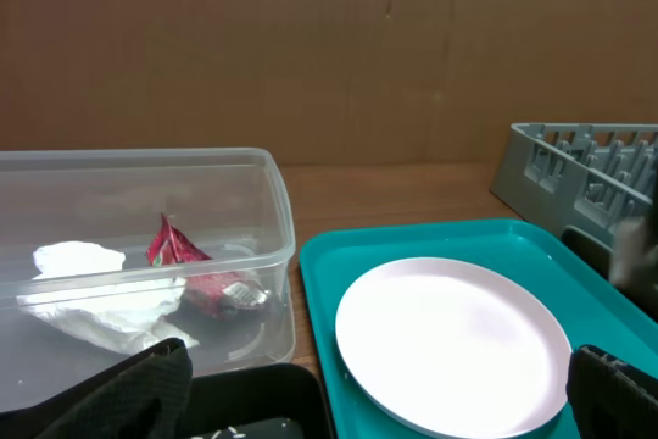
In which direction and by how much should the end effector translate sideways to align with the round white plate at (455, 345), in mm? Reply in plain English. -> 60mm right to line up with the round white plate at (455, 345).
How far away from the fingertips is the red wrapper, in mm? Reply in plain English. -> About 184mm straight-line.
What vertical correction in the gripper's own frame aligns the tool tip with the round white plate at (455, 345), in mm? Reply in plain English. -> For the arm to point straight at the round white plate at (455, 345), its up/down shift in the tool frame is 159mm down.
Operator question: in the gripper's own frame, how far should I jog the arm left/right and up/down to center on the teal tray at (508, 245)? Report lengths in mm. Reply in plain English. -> The in-plane displacement from the gripper axis to the teal tray at (508, 245) amounts to 151mm right and 162mm down.
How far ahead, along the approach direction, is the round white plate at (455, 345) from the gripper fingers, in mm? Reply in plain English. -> 173mm.
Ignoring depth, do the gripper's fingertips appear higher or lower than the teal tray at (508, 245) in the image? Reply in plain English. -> In the image, the gripper's fingertips appear lower than the teal tray at (508, 245).
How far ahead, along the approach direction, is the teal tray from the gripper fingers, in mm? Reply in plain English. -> Approximately 340mm.
